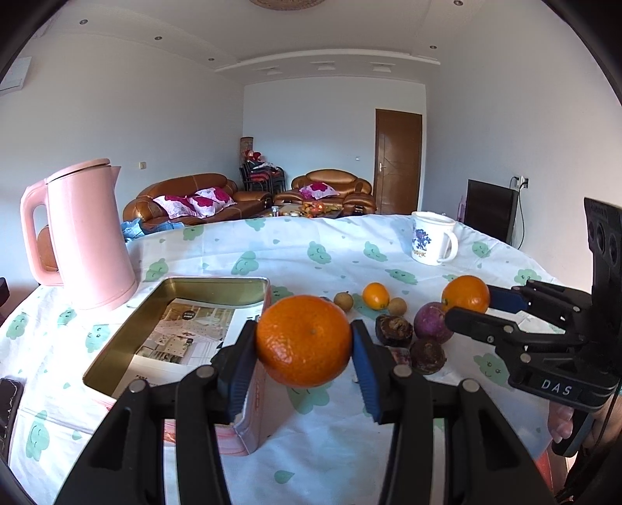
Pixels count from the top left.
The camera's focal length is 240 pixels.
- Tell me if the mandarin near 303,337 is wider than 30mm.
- Yes
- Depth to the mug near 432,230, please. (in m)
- 0.412m.
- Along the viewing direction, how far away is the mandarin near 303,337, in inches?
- Its depth is about 3.8in.
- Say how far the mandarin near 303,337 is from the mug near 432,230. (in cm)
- Best guess: 41.6cm.
